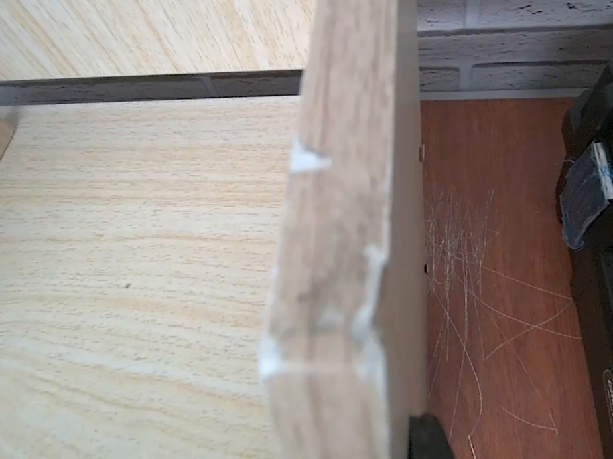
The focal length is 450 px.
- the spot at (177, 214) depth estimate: 7.4 inches
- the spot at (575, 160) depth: 11.8 inches
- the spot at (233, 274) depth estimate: 6.7 inches
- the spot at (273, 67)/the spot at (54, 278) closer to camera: the spot at (273, 67)
